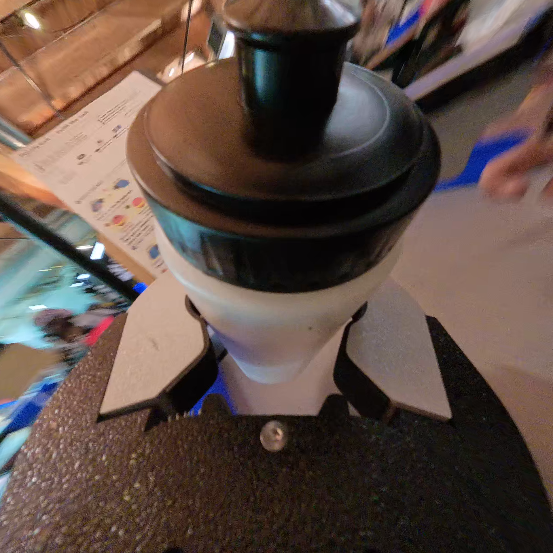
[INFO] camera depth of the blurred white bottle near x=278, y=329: 6.2 centimetres
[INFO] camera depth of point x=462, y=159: 14.6 centimetres
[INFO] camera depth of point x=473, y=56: 11.6 centimetres
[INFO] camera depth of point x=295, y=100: 4.1 centimetres
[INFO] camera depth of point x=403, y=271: 28.0 centimetres
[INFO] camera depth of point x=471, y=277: 21.9 centimetres
